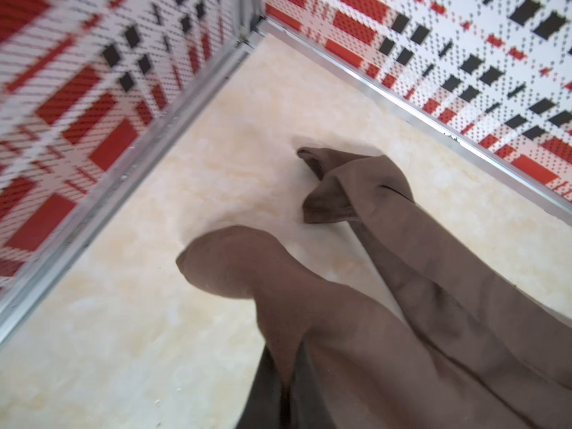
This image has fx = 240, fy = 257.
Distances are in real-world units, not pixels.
Going straight from point <7, 162> to point <20, 34> covers 10.3 cm.
In this image, the depth of point <2, 415> is roughly 20.9 cm.
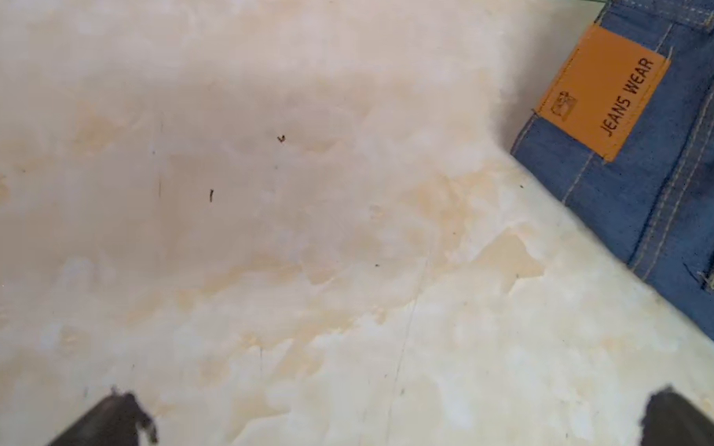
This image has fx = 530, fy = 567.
Going straight from point <270, 244> to point <518, 34> covers 22.9 cm.
In this image, the depth of point <518, 34> is roughly 36.4 cm.
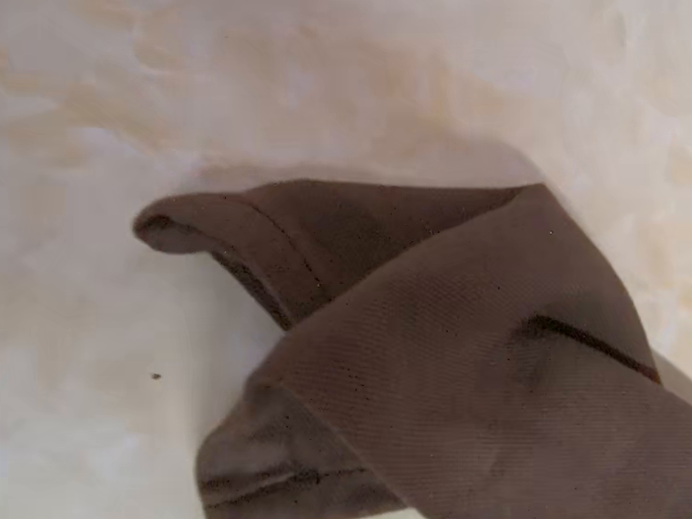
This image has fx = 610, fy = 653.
Going straight from point <496, 193> to point <615, 383> covers 7.4 cm.
In this image, the depth of point <350, 229> is roughly 19.0 cm.
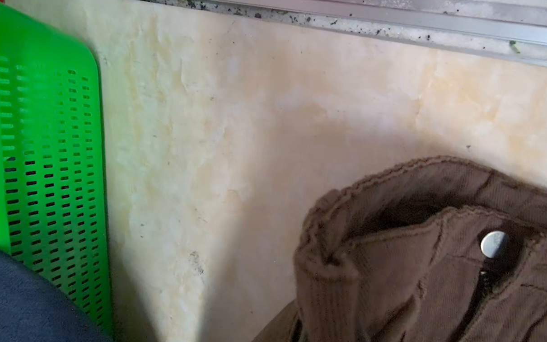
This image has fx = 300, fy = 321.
Going straight from point <182, 214> to the metal button located at <494, 244> covers 24.8 cm.
In this image, the depth of the metal button located at <494, 244> is roughly 15.5 cm.
